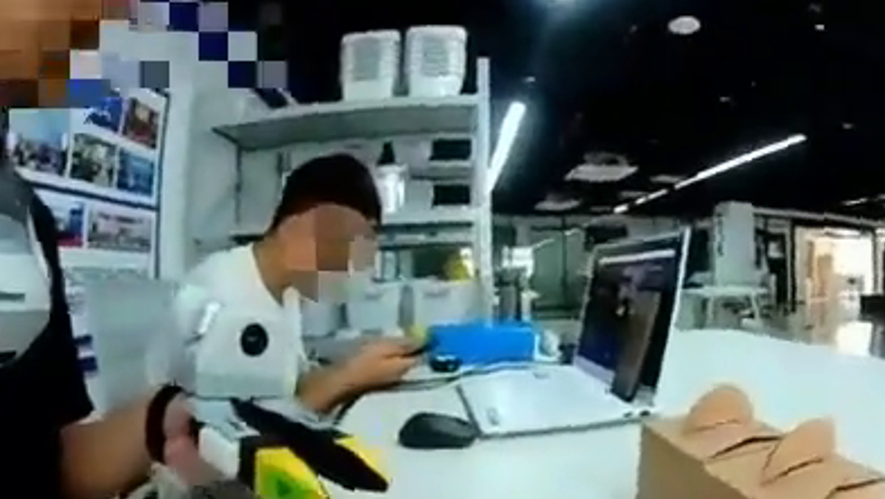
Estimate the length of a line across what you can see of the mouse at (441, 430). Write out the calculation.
Physical span ≈ 9.6 cm
Edges: (400, 430), (477, 430)
Apparent span = 477 - 400 = 77 px
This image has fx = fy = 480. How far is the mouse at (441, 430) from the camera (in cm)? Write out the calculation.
Distance = focal length * physical span / apparent span = 480 * 9.6 / 77 = 59.8 cm
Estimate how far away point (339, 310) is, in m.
2.320
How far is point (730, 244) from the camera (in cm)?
483.3
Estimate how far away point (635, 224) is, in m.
5.704
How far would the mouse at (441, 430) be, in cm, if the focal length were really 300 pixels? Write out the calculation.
Distance = focal length * physical span / apparent span = 300 * 9.6 / 77 = 37.4 cm
